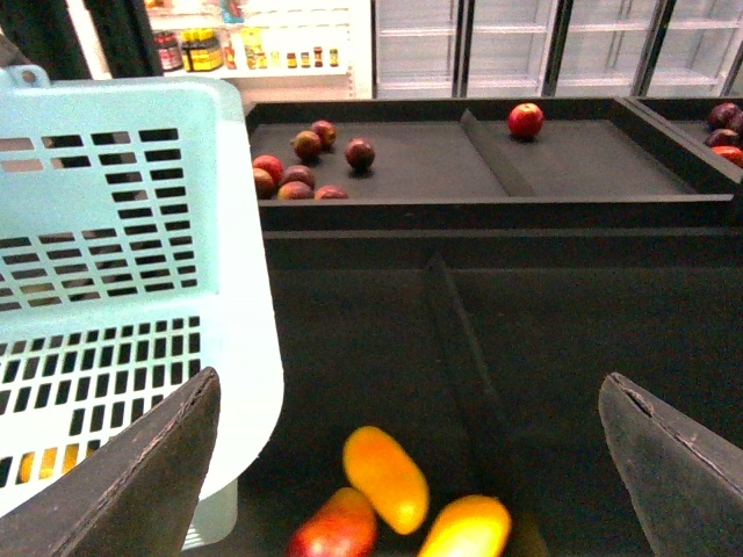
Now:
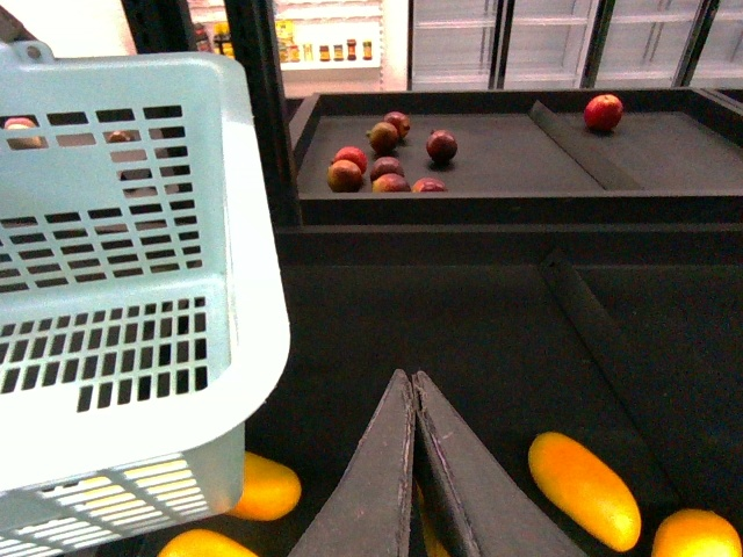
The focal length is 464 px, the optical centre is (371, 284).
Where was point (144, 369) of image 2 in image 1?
[138, 391]
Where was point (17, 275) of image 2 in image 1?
[10, 294]
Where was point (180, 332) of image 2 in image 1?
[174, 353]
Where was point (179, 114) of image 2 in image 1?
[175, 137]
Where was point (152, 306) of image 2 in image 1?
[146, 326]
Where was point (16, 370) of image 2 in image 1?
[9, 391]
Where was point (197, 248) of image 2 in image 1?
[192, 268]
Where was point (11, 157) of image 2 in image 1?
[4, 179]
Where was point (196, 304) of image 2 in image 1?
[191, 324]
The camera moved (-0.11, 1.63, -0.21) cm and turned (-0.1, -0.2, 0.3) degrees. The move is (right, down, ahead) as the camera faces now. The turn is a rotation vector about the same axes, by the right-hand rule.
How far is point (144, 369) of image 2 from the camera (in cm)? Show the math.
Match in image 1: (138, 391)
Lens distortion: small
With the camera's turn undone = (138, 391) rotated by (0.1, 0.2, -0.3) degrees = (141, 391)
Shift in y = 391 - 369 = 22 px
Pixels from centre = 391 - 284 = 107 px
Depth = (focal length × move down - pixels from centre × move ahead) / shift = (464 × 1.63 - 107 × (-0.21)) / 22 = (756.32 - (-22.47)) / 22 = 778.79 / 22 = 35.4 cm
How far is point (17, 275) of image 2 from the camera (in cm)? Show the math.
Match in image 1: (10, 294)
Lens distortion: small
With the camera's turn undone = (10, 294) rotated by (0.1, 0.2, -0.3) degrees = (13, 295)
Shift in y = 295 - 275 = 20 px
Pixels from centre = 295 - 284 = 11 px
Depth = (focal length × move down - pixels from centre × move ahead) / shift = (464 × 1.63 - 11 × (-0.21)) / 20 = (756.32 - (-2.31)) / 20 = 758.63 / 20 = 37.9 cm
